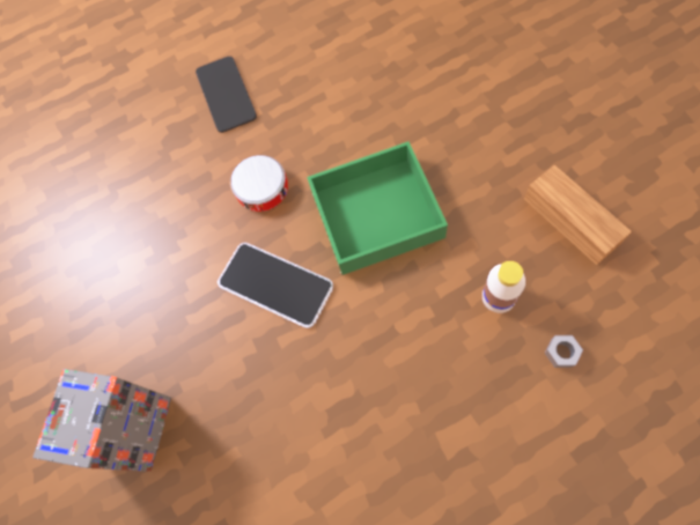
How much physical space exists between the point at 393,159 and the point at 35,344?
60.3 cm

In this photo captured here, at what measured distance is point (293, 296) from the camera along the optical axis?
0.817 metres

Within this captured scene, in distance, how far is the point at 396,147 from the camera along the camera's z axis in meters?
0.847

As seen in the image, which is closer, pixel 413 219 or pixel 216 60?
pixel 413 219

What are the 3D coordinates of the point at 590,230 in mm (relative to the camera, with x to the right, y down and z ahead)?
(331, -44, 773)

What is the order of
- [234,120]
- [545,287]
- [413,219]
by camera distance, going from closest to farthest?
[545,287]
[413,219]
[234,120]

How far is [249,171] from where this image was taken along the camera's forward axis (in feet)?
2.853

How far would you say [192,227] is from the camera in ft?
2.900

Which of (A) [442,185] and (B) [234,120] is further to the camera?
(B) [234,120]

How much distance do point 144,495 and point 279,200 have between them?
452 mm

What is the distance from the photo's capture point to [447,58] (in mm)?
955

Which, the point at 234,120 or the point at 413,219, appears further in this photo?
the point at 234,120

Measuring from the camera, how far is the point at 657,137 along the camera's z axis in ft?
2.828

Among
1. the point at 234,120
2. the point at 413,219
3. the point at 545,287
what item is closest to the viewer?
the point at 545,287

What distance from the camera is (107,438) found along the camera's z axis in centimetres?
63.7

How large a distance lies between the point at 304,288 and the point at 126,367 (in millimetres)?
278

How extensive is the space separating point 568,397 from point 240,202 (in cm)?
55.0

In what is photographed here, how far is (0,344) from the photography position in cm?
84.3

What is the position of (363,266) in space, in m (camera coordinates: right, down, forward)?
(0.020, 0.006, 0.827)

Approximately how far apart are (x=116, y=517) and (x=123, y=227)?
42.3cm

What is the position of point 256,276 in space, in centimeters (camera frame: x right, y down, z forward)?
(-13.8, 2.1, 83.3)

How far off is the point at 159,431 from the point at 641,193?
767mm

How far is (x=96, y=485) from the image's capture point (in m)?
0.755
